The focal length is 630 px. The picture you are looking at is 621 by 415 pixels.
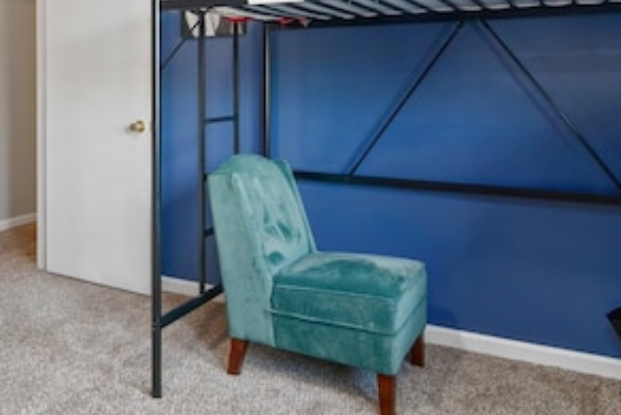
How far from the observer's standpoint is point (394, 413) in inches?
91.7

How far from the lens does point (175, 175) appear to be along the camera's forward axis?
3.37 meters

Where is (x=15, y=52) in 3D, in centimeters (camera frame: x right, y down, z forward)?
(-236, -123, 461)

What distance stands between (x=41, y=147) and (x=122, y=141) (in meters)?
0.63

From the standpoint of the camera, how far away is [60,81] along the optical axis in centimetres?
344

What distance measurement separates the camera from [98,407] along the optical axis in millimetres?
2215

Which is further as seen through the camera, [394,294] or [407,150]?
[407,150]

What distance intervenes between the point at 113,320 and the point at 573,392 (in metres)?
1.93

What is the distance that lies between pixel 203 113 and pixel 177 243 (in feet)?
2.87

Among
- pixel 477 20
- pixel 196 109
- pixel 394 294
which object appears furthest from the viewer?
pixel 196 109

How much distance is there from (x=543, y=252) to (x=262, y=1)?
64.3 inches

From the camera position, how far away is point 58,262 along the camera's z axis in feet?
11.9

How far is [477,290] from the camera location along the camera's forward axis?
2950 mm

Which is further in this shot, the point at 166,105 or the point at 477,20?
the point at 166,105

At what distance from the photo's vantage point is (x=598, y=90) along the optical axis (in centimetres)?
264

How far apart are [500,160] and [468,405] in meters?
0.99

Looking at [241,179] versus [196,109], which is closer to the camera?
[241,179]

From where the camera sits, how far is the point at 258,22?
3013 mm

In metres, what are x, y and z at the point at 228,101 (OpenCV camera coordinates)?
(-0.43, -0.55, 3.16)

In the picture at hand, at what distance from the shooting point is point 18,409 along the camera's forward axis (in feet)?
7.06

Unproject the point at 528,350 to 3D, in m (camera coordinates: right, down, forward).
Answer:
(0.87, 0.56, 2.91)

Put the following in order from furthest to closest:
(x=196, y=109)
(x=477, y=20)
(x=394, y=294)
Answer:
(x=196, y=109) → (x=477, y=20) → (x=394, y=294)

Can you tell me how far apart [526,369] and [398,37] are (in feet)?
4.80
